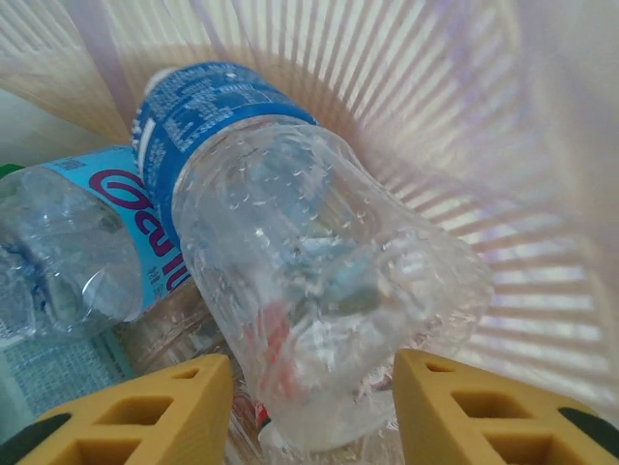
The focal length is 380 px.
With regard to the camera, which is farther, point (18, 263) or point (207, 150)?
point (18, 263)

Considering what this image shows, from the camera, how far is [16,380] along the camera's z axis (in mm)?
143

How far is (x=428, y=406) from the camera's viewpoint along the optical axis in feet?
0.22

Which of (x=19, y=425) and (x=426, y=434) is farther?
(x=19, y=425)

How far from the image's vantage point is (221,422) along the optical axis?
0.280ft

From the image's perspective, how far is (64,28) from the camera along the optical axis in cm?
14.4

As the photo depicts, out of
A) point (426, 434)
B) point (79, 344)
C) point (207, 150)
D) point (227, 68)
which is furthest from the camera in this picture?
point (79, 344)

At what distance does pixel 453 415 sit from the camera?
0.203 feet

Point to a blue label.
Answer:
[215,108]

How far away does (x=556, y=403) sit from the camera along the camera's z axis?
64 millimetres

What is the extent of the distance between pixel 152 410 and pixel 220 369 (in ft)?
0.05

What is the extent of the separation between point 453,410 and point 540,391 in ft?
0.06

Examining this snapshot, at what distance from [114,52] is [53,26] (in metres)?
0.02

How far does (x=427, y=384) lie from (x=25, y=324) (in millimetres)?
148

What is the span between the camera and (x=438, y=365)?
0.264 feet

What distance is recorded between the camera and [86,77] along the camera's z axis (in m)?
0.17

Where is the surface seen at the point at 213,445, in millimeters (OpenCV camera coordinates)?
(-19, 45, 79)

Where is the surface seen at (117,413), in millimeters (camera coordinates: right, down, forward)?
(-35, 34, 69)
